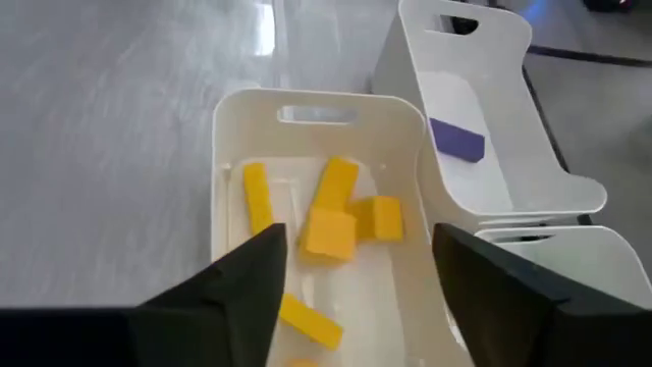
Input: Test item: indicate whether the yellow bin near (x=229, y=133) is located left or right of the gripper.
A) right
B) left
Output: B)
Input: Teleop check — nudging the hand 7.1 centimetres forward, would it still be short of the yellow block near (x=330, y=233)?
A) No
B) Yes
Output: B)
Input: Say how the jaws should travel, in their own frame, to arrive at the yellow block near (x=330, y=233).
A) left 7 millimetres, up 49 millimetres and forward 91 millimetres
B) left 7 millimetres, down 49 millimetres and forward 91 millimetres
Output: B)
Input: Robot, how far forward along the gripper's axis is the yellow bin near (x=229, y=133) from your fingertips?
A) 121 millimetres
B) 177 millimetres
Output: A)
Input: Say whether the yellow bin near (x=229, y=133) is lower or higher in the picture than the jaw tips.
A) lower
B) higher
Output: B)
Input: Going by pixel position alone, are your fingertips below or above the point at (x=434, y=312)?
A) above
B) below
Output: A)
